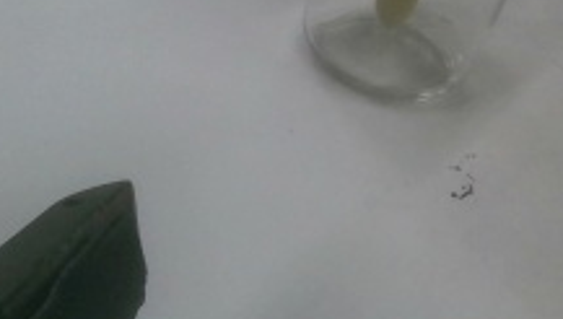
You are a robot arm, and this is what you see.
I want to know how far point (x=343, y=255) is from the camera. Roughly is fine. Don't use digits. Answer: one hundred ninety millimetres
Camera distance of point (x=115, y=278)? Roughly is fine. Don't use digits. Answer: eighty-one millimetres
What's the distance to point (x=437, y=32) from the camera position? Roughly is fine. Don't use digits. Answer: two hundred twenty-nine millimetres
